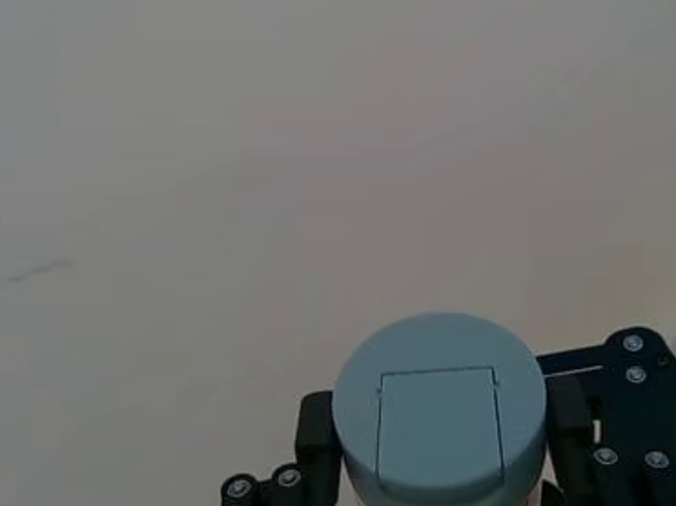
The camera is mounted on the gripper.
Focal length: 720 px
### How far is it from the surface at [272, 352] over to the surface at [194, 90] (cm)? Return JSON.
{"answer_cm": 15.8}

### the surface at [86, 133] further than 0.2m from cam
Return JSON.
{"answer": true}

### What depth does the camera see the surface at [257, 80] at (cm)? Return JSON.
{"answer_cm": 40.9}

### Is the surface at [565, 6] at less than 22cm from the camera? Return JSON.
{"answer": false}

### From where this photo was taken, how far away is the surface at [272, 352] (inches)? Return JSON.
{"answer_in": 17.2}

